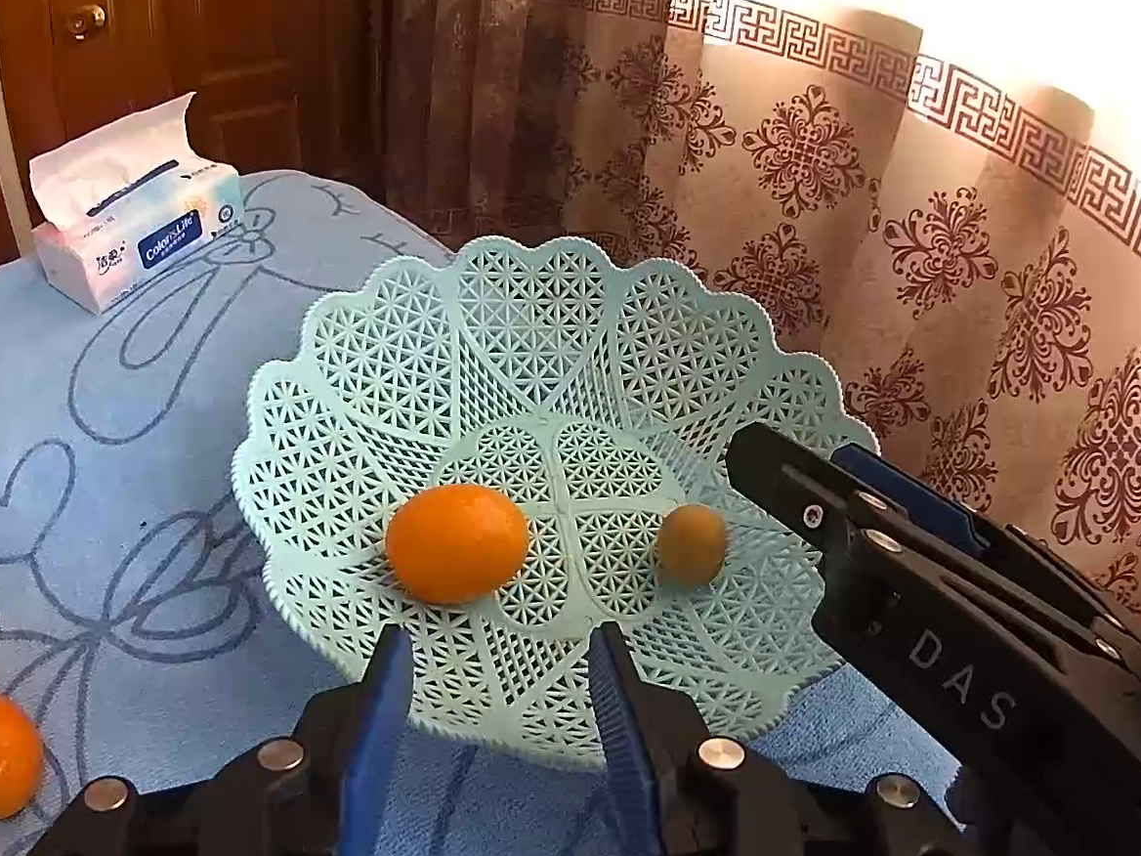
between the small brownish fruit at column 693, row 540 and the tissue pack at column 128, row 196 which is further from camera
The tissue pack.
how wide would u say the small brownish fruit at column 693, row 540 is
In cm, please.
Around 2.4 cm.
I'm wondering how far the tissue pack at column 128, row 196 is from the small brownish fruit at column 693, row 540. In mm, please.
Around 364 mm.
